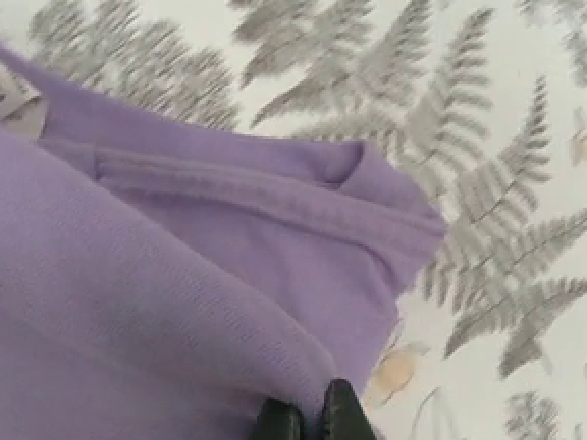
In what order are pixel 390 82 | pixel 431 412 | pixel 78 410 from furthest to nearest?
pixel 390 82 > pixel 431 412 > pixel 78 410

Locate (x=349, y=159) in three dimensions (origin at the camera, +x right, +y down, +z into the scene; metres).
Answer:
(0.016, -0.017, 0.227)

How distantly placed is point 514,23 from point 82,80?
0.460 feet

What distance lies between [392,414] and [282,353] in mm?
108

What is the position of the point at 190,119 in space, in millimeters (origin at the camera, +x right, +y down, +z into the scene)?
(-31, -30, 247)

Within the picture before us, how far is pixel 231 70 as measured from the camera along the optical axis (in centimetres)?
25.2

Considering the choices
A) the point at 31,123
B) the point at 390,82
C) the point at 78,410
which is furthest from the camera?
the point at 390,82

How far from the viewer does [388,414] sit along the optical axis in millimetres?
236

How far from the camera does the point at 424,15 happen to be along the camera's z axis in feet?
0.870

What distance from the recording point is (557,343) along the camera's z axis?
248 millimetres

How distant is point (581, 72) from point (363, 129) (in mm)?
79

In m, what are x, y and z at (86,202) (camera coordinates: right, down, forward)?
(-0.040, -0.003, 0.156)

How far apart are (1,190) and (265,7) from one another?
0.423 feet

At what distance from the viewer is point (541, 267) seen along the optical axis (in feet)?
0.828

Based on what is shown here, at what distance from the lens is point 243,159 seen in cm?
22.5

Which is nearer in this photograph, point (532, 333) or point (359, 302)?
point (359, 302)

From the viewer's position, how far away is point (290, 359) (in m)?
0.139

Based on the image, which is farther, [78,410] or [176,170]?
[176,170]

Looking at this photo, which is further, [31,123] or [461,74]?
[461,74]

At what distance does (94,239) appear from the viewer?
0.157m

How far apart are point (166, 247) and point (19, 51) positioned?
118mm

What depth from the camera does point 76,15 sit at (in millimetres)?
249
